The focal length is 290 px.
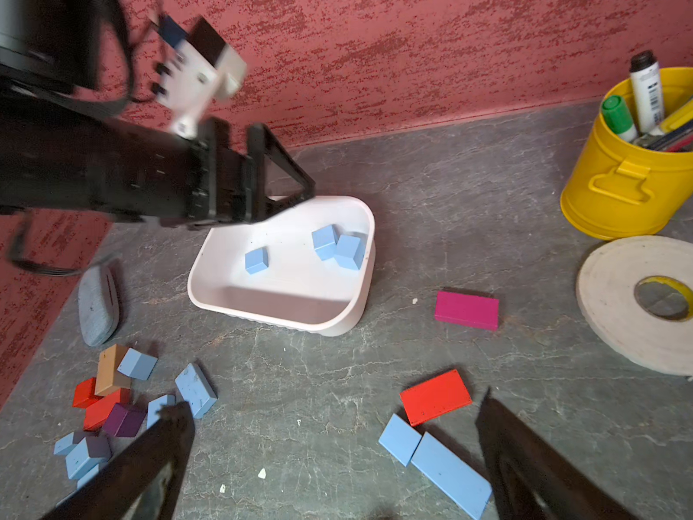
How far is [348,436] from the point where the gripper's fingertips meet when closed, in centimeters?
23.9

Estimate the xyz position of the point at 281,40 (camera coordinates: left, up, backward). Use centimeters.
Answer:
(9.5, 29.5, -41.0)

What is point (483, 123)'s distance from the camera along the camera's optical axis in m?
0.446

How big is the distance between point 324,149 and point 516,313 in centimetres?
39.0

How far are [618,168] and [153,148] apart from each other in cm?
35.3

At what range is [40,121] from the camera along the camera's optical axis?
135mm

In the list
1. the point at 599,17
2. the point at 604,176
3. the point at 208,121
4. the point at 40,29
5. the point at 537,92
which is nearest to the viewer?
the point at 40,29

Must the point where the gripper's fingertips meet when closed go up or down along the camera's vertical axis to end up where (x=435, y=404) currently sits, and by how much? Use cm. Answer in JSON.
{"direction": "down", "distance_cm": 7.8}

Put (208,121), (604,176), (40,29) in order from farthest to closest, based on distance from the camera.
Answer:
(604,176) → (208,121) → (40,29)

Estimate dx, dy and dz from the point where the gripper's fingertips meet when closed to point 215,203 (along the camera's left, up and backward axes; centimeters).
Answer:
(8.2, 8.4, -9.1)

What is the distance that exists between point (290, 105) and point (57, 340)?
1.873 ft

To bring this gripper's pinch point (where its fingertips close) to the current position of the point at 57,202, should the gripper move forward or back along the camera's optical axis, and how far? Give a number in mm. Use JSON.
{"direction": "forward", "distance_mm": 53}

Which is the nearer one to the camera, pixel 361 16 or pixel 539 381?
pixel 539 381

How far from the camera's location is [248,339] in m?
0.388

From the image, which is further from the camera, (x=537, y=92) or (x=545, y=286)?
(x=537, y=92)

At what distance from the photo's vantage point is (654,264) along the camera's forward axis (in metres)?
0.291

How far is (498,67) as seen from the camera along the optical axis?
411 millimetres

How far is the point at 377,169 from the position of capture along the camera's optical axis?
46.7cm

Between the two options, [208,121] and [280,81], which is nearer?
[208,121]

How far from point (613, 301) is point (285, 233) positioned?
39.0 centimetres

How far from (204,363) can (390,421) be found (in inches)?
10.22

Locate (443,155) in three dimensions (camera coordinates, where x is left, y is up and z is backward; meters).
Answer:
(-0.143, 0.145, -0.441)

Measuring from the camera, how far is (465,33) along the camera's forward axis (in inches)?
14.95

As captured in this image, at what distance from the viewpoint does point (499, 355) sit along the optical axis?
300 millimetres

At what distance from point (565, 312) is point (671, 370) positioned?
0.255ft

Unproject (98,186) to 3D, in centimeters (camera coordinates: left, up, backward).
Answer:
(14.1, 3.9, -15.6)

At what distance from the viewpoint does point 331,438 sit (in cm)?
30.6
